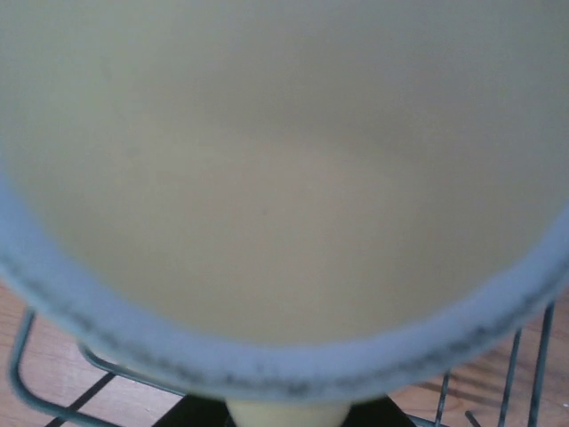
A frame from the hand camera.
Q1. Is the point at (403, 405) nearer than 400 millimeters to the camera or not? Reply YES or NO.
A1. YES

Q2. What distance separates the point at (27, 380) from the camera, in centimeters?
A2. 19.6 centimeters

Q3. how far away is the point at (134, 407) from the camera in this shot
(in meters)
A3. 0.194 meters

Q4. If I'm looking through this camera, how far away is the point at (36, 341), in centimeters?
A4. 19.8 centimeters

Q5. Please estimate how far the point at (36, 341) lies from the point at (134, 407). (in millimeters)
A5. 69 millimeters

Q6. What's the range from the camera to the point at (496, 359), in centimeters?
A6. 19.3 centimeters

